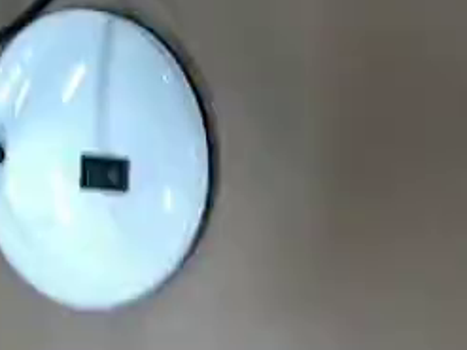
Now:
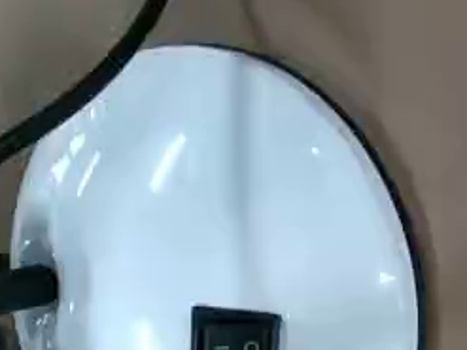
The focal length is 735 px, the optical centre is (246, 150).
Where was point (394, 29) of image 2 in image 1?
[201, 6]
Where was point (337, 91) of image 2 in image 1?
[171, 42]
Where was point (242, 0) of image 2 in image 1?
out of view
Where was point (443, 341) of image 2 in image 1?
[221, 182]
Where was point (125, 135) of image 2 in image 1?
[48, 66]
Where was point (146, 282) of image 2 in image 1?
[59, 157]
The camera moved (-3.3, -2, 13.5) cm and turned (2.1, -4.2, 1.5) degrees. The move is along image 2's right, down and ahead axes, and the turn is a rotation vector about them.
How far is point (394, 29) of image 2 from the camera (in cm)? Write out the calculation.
Same point in image 1: (201, 6)
Lens distortion: small
Without the rotation = (201, 6) rotated by (-2.1, 4.2, -1.5) degrees = (252, 35)
Shift in x = 252 - 394 = -142 px
Pixels from centre = 252 - 246 = 6 px
Depth = (focal length * move right - pixels from centre * move ahead) / shift = (735 * (-3.3) - 6 * 13.5) / (-142) = (-2425.5 - 81) / (-142) = -2506.5 / (-142) = 17.7 cm
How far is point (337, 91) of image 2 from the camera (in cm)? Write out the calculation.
Same point in image 1: (171, 42)
Lens distortion: small
Without the rotation = (171, 42) rotated by (-2.1, 4.2, -1.5) degrees = (223, 71)
Shift in x = 223 - 337 = -114 px
Pixels from centre = 223 - 246 = -23 px
Depth = (focal length * move right - pixels from centre * move ahead) / shift = (735 * (-3.3) - (-23) * 13.5) / (-114) = (-2425.5 - (-310.5)) / (-114) = -2115 / (-114) = 18.6 cm
